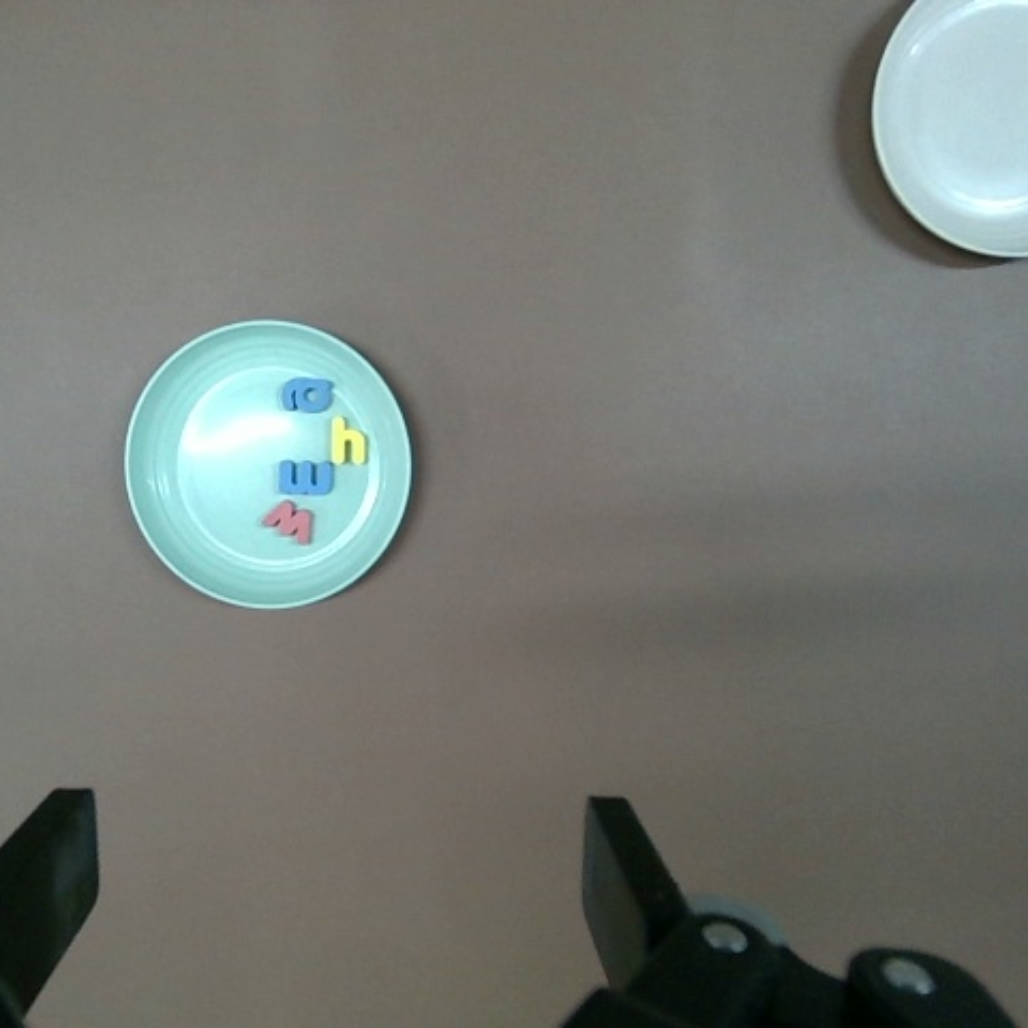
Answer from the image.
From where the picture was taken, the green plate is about 60 cm away.
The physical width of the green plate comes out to 20 cm.
